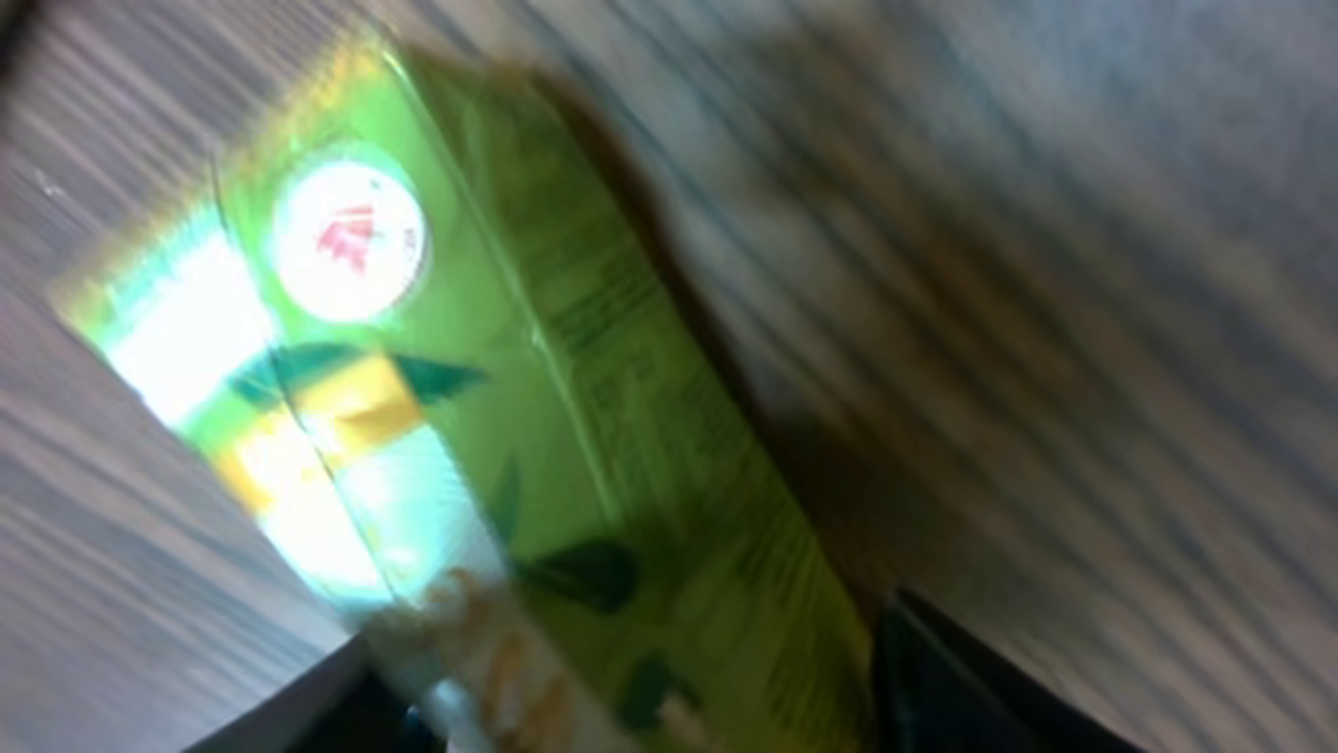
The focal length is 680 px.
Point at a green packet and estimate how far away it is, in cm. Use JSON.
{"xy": [383, 321], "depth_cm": 6.1}
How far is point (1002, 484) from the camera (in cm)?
10.2
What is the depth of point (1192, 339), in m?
0.090
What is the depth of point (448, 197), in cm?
6.2
